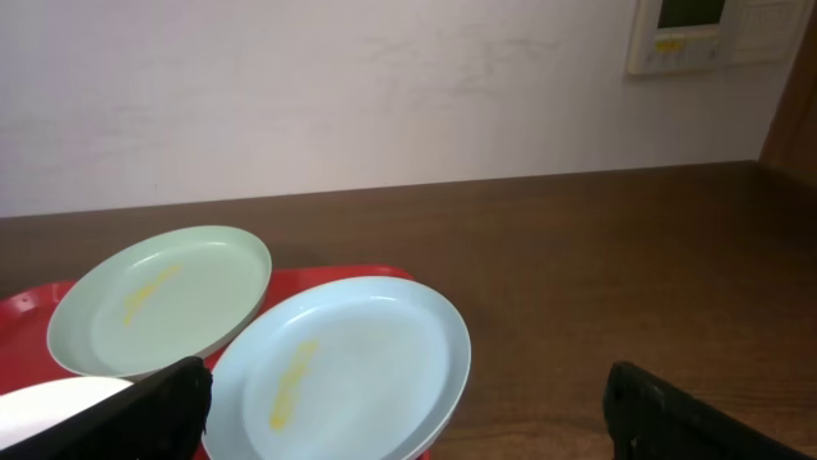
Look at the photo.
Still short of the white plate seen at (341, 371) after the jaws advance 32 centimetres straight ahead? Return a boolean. False
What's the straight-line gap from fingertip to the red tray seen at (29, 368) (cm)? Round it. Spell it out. Forty-one centimetres.
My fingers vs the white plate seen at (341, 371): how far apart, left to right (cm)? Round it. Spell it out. Five centimetres to the left.
